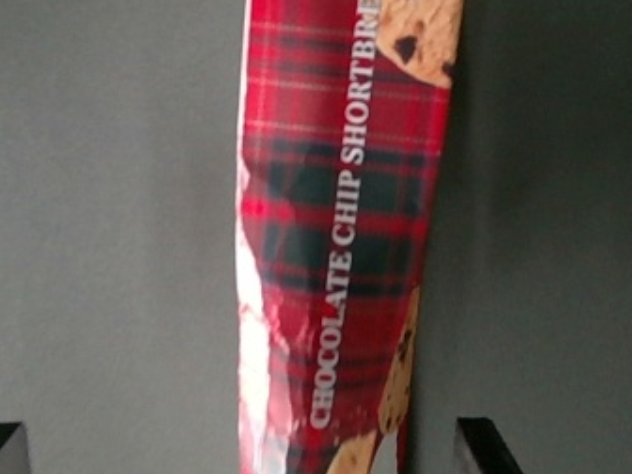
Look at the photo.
Q: How far is the long plaid carton at (350,237) from where the fingertips are? Roughly is fine.
A: 0.05 m
